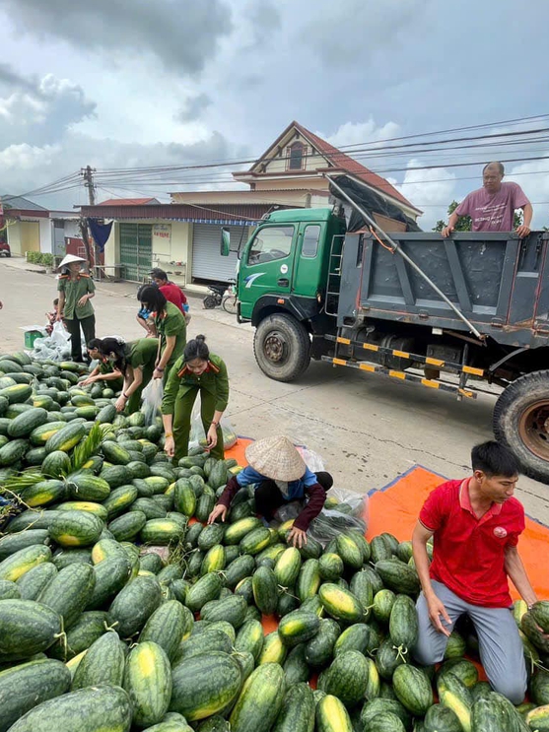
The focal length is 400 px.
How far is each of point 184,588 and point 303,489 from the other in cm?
113

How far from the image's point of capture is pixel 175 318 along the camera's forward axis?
458 centimetres

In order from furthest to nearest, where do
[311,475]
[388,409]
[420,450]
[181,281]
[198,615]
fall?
[181,281], [388,409], [420,450], [311,475], [198,615]

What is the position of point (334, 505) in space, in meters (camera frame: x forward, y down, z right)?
(3.36, 1.12, 0.50)

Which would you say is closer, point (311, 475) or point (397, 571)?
point (397, 571)

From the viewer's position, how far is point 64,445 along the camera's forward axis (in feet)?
10.1

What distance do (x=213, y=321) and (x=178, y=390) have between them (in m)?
9.64

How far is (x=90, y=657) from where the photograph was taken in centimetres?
152

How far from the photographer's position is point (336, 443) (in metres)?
5.10

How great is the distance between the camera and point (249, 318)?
782cm

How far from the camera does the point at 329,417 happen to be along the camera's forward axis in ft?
19.3

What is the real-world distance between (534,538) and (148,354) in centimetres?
416

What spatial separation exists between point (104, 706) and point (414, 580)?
185cm

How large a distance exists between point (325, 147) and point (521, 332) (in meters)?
20.6

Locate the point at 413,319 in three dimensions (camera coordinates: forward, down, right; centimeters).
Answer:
(546, -66, 193)

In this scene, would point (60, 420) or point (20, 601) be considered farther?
point (60, 420)

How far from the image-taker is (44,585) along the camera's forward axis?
1.84 metres

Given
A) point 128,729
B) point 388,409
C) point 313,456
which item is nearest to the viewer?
point 128,729

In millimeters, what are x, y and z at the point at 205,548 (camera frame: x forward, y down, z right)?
(2780, 1169, -440)

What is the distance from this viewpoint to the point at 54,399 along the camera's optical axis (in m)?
4.28

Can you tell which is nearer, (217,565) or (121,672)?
(121,672)

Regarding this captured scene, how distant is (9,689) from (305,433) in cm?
414

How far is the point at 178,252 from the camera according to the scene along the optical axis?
19.7 m
